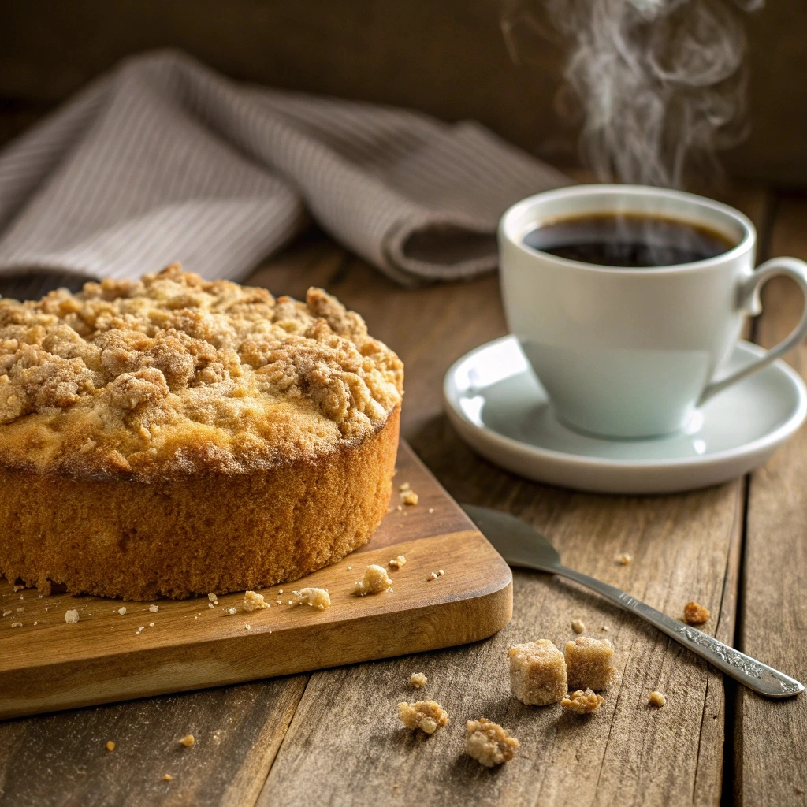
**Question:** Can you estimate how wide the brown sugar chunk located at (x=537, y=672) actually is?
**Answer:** 16 mm

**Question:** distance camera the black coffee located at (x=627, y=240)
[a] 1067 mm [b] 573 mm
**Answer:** [b]

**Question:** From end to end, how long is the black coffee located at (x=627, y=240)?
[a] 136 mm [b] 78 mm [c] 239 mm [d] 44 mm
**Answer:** [b]

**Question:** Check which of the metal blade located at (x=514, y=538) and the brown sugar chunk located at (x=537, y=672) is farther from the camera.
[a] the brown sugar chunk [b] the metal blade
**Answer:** [b]

